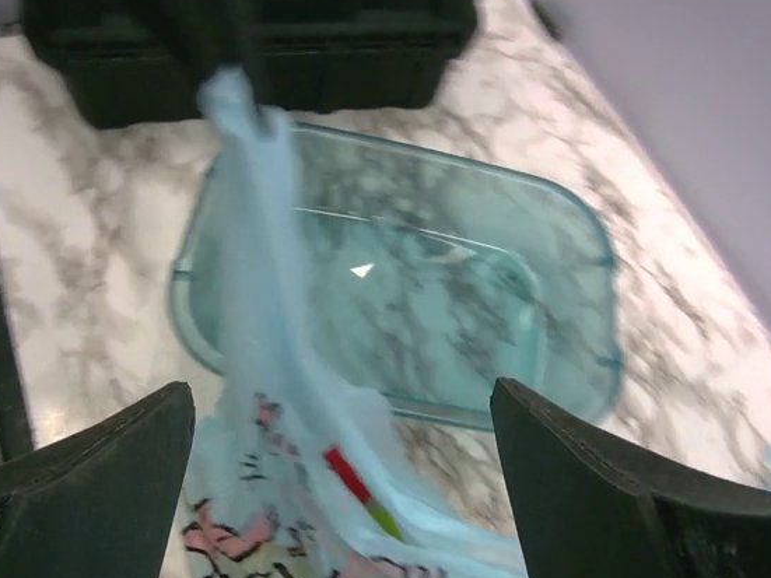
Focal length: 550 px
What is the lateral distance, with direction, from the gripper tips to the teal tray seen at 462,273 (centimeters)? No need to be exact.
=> 11 to the right
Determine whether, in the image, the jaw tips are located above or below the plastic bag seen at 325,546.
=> above
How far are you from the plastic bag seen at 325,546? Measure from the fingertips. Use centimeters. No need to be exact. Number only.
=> 18
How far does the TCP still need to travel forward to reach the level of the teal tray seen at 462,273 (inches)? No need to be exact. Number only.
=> 12
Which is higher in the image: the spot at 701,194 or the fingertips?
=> the spot at 701,194
